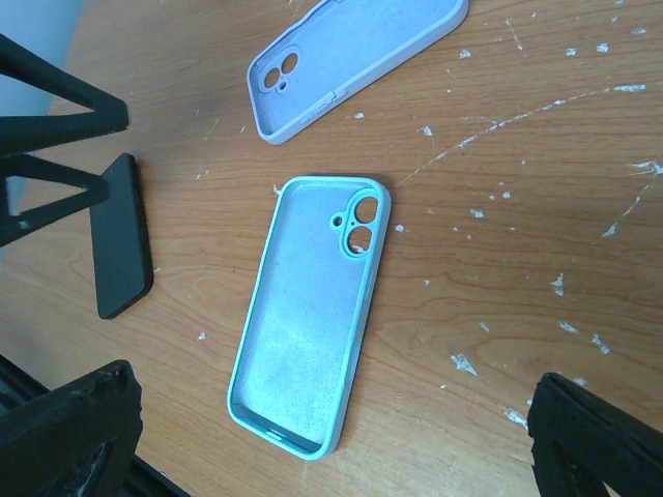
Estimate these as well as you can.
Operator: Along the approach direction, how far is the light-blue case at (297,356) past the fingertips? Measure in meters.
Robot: 0.105 m
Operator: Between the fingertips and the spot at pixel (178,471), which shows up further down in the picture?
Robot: the spot at pixel (178,471)
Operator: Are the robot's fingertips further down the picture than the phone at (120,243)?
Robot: yes
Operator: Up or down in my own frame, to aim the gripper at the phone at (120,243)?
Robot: down
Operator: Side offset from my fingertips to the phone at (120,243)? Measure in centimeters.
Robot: left: 18.8 cm
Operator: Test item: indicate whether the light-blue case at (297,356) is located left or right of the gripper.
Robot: left
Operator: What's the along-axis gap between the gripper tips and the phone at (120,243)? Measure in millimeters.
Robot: 239 mm
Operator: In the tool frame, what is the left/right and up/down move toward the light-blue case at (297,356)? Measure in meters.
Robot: left: 0.022 m and down: 0.089 m
